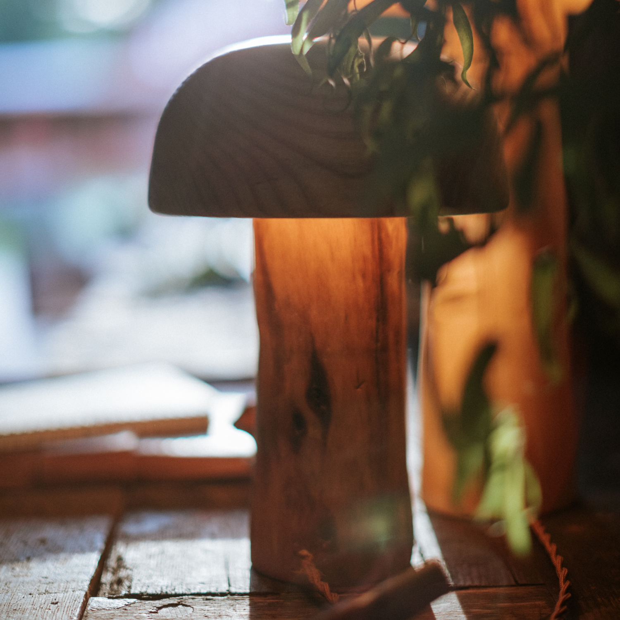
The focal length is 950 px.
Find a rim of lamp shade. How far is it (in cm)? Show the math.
Position in the image: (287, 147)
Opposite edges: (158, 127), (506, 179)
Size in pixels = √((506 − 158)² + (179 − 127)²) = 352 px
Physical size ≈ 19.6 cm
Distance from the camera = focal length × physical size / size in pixels = 950 × 19.6 / 352 = 52.9 cm
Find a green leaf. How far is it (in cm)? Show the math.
Position in the image: (470, 425)
Opposite edges: (457, 503), (487, 344)
Size in pixels = √((487 − 457)² + (503 − 344)²) = 162 px
Physical size ≈ 7.5 cm
Distance from the camera = focal length × physical size / size in pixels = 950 × 7.5 / 162 = 44.0 cm
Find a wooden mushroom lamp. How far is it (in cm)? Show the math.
Position in the image: (305, 307)
Opposite edges: (253, 47), (361, 586)
Size in pixels = √((361 − 253)² + (586 − 47)²) = 550 px
Physical size ≈ 35.0 cm
Distance from the camera = focal length × physical size / size in pixels = 950 × 35.0 / 550 = 60.5 cm
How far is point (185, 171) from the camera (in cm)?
55.0
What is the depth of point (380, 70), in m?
0.464
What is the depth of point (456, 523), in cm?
73.3
